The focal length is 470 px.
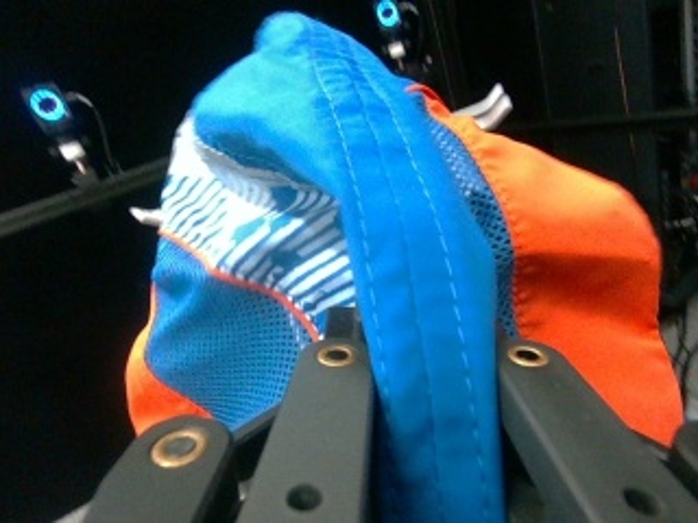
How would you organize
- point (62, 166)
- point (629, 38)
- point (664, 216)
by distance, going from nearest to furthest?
point (62, 166) → point (629, 38) → point (664, 216)

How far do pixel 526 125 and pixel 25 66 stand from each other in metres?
1.274

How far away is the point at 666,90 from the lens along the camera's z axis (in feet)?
5.730

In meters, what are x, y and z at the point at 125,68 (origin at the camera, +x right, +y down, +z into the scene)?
(-0.537, -0.464, 1.138)

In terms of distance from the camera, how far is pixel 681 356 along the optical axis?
146.8 cm

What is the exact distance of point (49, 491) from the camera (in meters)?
1.233

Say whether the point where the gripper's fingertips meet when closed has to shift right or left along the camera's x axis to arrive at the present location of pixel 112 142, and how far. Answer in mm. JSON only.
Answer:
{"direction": "left", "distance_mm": 584}

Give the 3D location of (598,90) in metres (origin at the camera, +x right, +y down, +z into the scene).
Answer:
(0.816, -0.560, 1.527)

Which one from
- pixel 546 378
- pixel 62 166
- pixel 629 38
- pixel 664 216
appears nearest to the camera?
pixel 546 378

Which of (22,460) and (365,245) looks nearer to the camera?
(365,245)

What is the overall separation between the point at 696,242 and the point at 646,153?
22.54 inches

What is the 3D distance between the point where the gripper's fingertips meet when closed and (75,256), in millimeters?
1224

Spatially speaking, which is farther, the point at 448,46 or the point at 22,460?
the point at 448,46

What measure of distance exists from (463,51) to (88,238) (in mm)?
1530

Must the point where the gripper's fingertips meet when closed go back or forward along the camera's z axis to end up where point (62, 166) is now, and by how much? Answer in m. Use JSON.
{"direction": "forward", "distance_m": 0.997}

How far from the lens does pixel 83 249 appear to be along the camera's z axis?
1144 millimetres

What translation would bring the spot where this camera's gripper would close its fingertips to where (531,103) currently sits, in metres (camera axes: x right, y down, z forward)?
(0.678, -0.606, 1.662)

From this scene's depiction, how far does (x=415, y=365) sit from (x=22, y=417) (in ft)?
4.608

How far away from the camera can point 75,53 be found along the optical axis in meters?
1.083

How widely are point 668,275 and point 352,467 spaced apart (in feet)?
6.502

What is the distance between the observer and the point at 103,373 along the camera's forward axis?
123.1 cm

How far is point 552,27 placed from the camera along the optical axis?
162.8cm

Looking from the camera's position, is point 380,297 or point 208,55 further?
point 208,55

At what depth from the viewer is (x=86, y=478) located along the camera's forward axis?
1.271 metres

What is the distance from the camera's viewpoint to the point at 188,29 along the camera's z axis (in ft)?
3.929

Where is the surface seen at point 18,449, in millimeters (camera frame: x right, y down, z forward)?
(-818, 467, 1173)

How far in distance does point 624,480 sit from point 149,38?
4.413 ft
